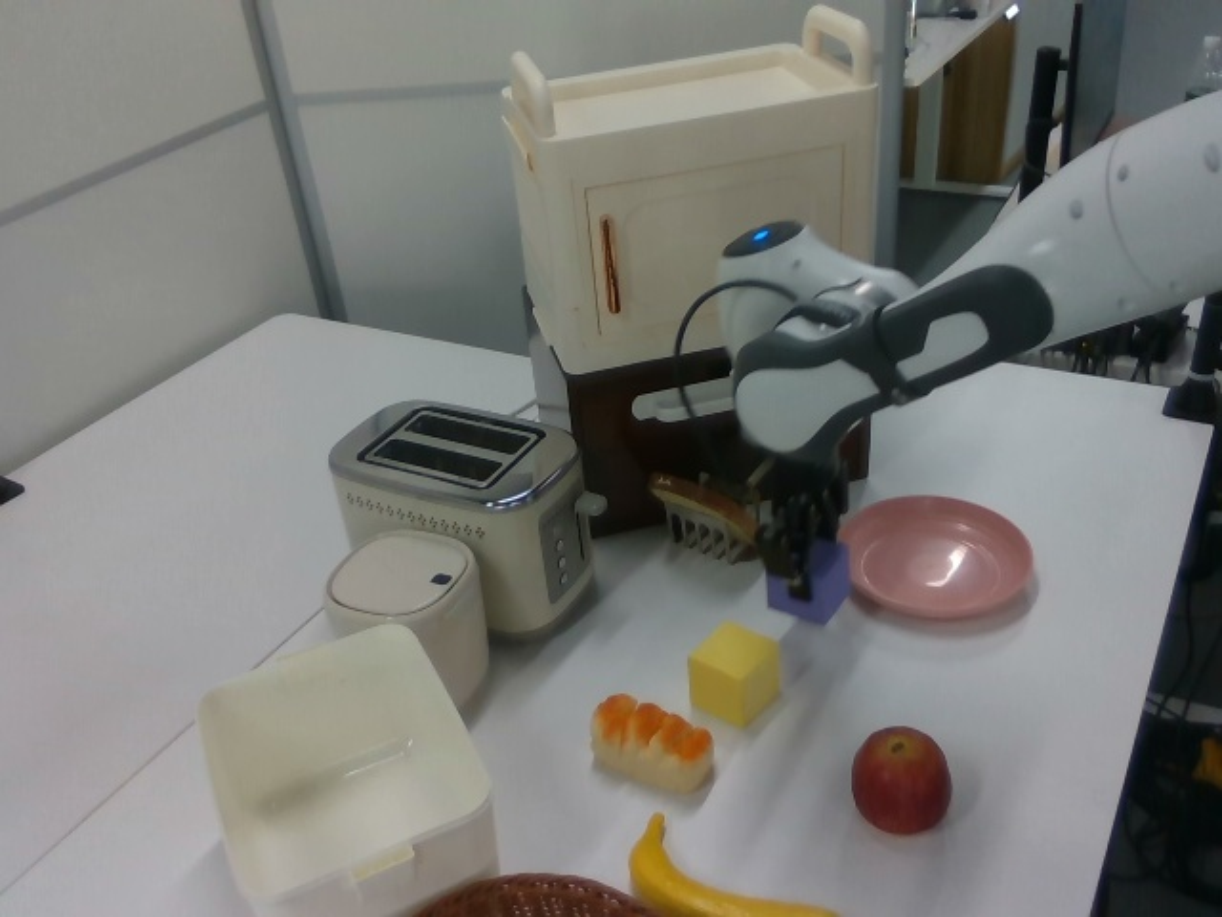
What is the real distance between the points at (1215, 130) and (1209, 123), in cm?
0.7
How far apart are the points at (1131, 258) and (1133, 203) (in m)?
0.032
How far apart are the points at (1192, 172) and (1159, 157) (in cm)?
2.2
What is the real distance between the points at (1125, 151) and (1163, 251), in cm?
6.2
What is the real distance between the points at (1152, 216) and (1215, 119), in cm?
5.7
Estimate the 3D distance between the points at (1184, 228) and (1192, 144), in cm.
4.4
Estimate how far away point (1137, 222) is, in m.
0.652
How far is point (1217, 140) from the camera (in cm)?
61.6
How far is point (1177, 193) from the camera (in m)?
0.632
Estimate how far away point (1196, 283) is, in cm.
65.9
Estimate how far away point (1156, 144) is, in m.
0.646
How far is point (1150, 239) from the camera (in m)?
0.650
